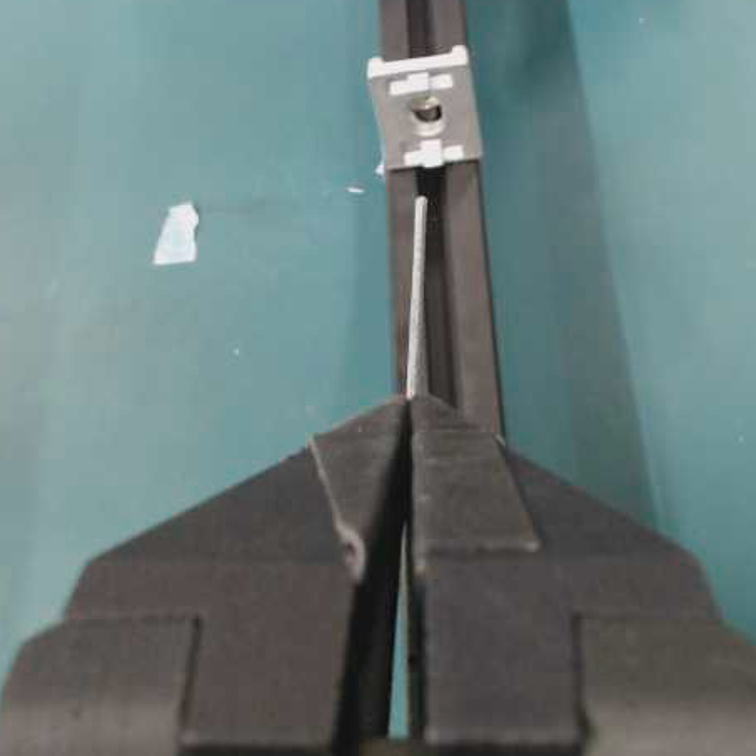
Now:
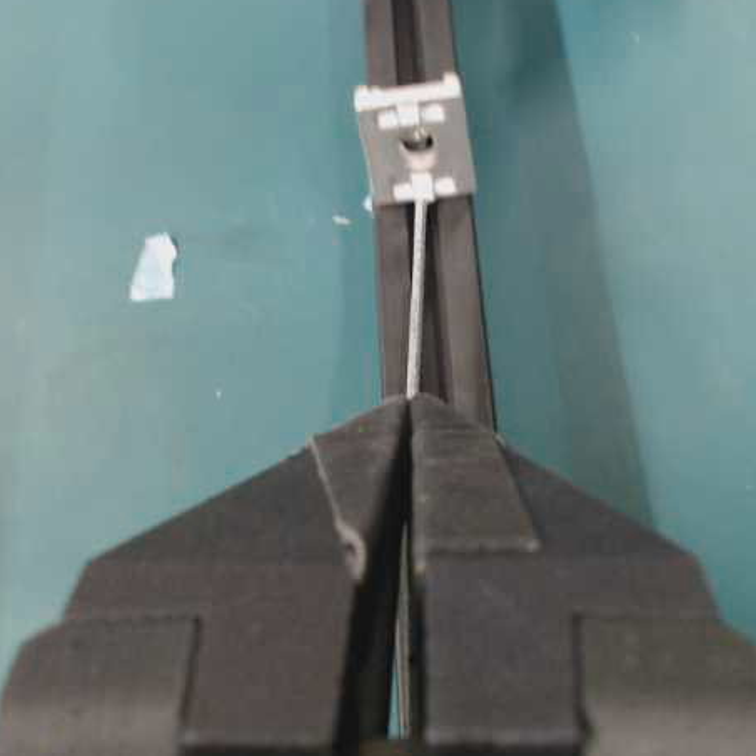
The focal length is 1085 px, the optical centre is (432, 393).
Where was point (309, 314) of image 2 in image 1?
[323, 279]
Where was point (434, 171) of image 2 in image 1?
[443, 138]
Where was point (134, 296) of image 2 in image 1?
[158, 259]
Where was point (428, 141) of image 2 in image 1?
[437, 110]
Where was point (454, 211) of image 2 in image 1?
[462, 175]
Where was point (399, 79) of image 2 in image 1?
[411, 51]
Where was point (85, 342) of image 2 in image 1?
[110, 305]
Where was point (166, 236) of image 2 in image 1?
[188, 204]
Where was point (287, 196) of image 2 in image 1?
[304, 168]
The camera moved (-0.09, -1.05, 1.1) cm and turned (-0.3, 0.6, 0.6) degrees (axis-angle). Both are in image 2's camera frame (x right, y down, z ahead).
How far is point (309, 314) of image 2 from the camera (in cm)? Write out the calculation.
In image 1: (323, 279)
Lens distortion: small
With the camera's turn undone = (323, 279) rotated by (0.3, -0.6, -0.6) degrees = (310, 274)
Shift in y = 274 - 314 = -40 px
Pixels from centre = 274 - 393 = -119 px
Depth = (focal length × move down - pixels from centre × move ahead) / shift = (1085 × (-1.05) - (-119) × 1.1) / (-40) = (-1139.25 - (-130.9)) / (-40) = -1008.35 / (-40) = 25.2 cm
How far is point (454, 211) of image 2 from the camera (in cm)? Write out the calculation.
In image 1: (462, 175)
Lens distortion: small
With the camera's turn undone = (462, 175) rotated by (0.3, -0.6, -0.6) degrees = (448, 169)
Shift in y = 169 - 211 = -42 px
Pixels from centre = 169 - 393 = -224 px
Depth = (focal length × move down - pixels from centre × move ahead) / shift = (1085 × (-1.05) - (-224) × 1.1) / (-42) = (-1139.25 - (-246.4)) / (-42) = -892.85 / (-42) = 21.3 cm
